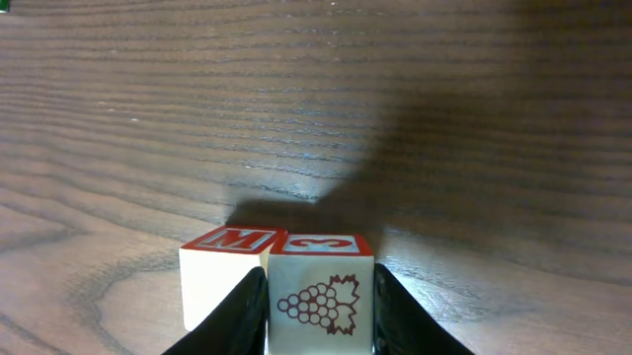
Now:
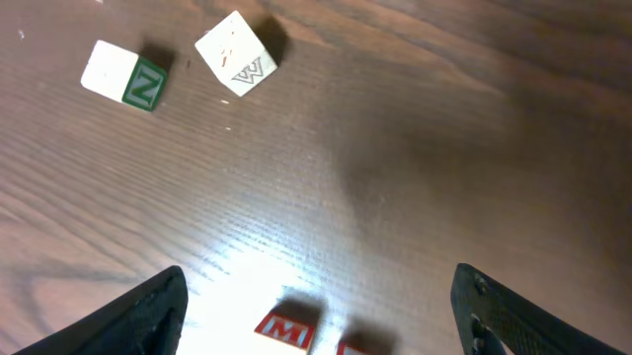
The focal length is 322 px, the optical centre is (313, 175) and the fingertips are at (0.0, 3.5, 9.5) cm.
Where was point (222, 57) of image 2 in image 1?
out of view
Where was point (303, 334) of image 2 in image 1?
[264, 238]
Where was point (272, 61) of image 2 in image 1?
out of view
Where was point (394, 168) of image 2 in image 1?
out of view
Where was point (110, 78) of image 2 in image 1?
out of view
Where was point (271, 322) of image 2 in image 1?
[217, 235]
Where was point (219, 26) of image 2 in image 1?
out of view
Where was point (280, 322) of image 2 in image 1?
[234, 233]
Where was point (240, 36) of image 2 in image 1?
out of view
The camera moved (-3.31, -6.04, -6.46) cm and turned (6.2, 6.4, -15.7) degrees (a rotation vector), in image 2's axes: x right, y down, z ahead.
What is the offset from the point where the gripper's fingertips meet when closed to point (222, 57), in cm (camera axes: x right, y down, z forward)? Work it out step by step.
Match in image 1: out of view, so can't triangulate
Depth ≈ 17.7 cm
Right of the camera = (x - centre x) × depth / focal length = (222 - 313) × 17.7 / 322 = -5.0 cm
Down from the camera = (y - centre y) × depth / focal length = (57 - 175) × 17.7 / 322 = -6.5 cm
From the fingertips = (right, down, depth) - fingertips = (-5.0, -6.5, 17.7) - (0.0, 3.5, 9.5) = (-5.0, -10.0, 8.2) cm
Between the fingers? no
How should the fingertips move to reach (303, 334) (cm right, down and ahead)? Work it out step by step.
Match in image 1: (264, 238)
Lens distortion: small
Without the rotation = (264, 238) rotated by (-6.2, -6.4, 15.7) degrees = (204, 255)
Shift in x = 204 - 303 = -99 px
Pixels from centre = 204 - 313 = -109 px
Depth = (focal length × move right - pixels from centre × move ahead) / shift = (322 × (-3.31) - (-109) × (-6.46)) / (-99) = (-1065.82 - 704.14) / (-99) = -1769.96 / (-99) = 17.9 cm
Right of the camera = (x - centre x) × depth / focal length = (303 - 313) × 17.9 / 322 = -0.6 cm
Down from the camera = (y - centre y) × depth / focal length = (334 - 175) × 17.9 / 322 = 8.8 cm
From the fingertips = (right, down, depth) - fingertips = (-0.6, 8.8, 17.9) - (0.0, 3.5, 9.5) = (-0.6, 5.3, 8.4) cm
Between the fingers? no
